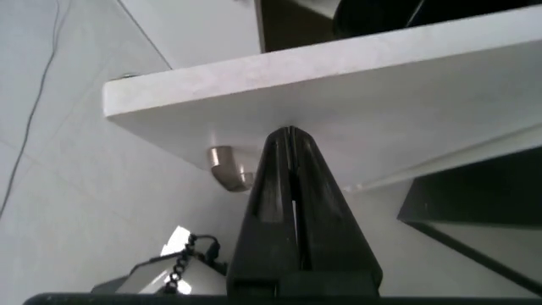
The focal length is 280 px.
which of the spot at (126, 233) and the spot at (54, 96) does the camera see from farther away The spot at (54, 96)
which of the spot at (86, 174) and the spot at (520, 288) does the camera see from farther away The spot at (86, 174)
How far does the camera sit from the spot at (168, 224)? 94.5 centimeters
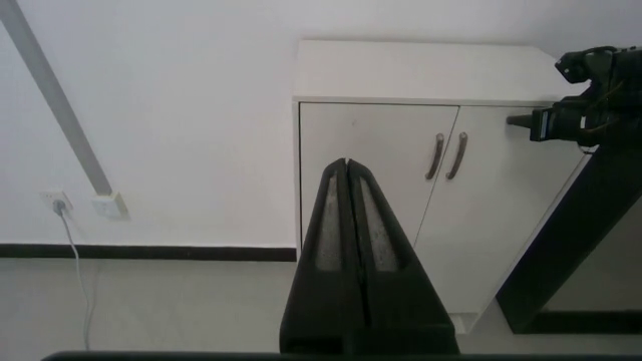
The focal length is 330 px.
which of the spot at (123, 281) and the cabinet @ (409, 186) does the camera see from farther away The spot at (123, 281)
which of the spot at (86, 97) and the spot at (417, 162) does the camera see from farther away The spot at (86, 97)
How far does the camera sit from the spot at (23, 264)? 118.2 centimeters
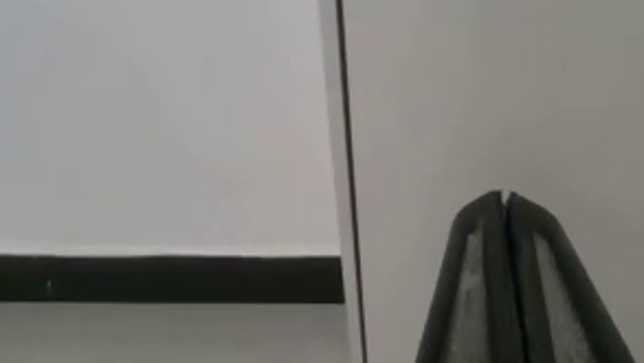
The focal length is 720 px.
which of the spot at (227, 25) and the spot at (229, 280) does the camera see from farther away The spot at (229, 280)
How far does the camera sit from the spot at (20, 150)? 86.9 centimeters
